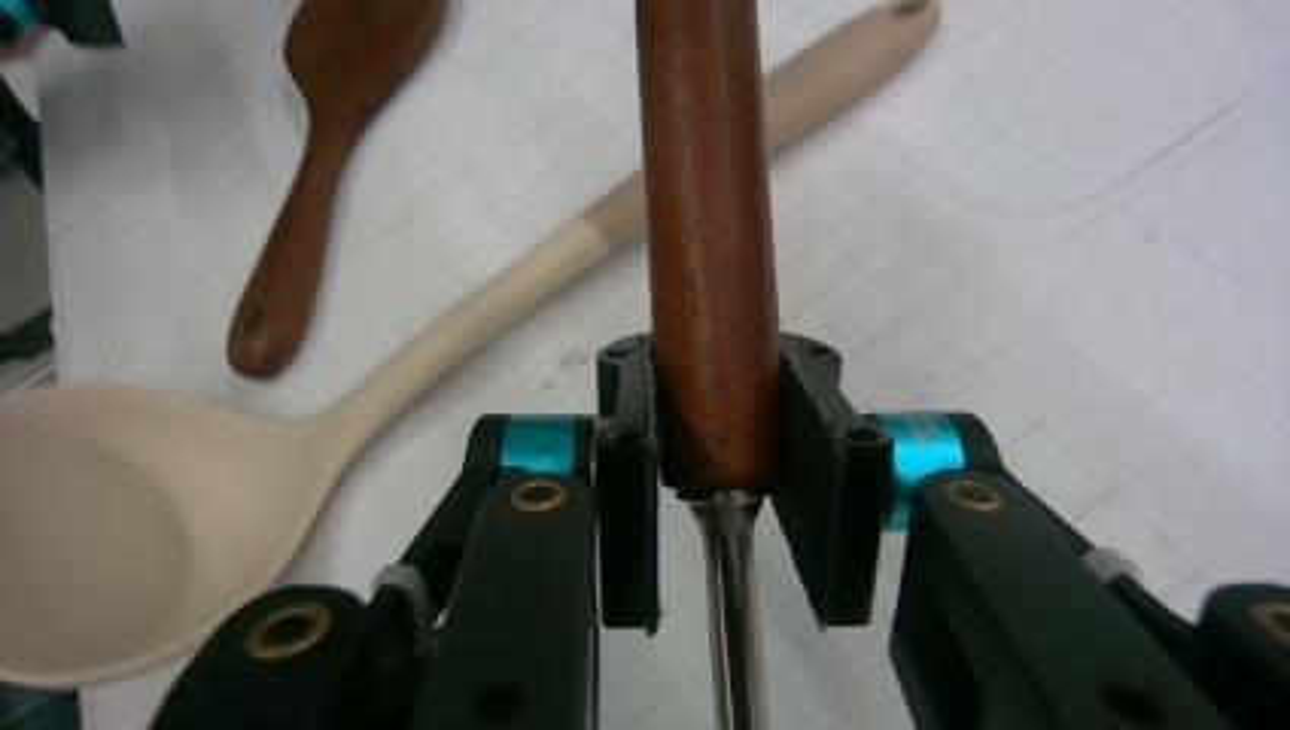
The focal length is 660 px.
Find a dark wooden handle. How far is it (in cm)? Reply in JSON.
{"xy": [713, 305], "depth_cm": 9.3}
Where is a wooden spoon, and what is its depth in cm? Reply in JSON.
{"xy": [357, 50], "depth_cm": 27.1}
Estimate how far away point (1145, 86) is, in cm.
18.2
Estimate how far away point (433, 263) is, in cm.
22.0
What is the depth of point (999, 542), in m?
0.06
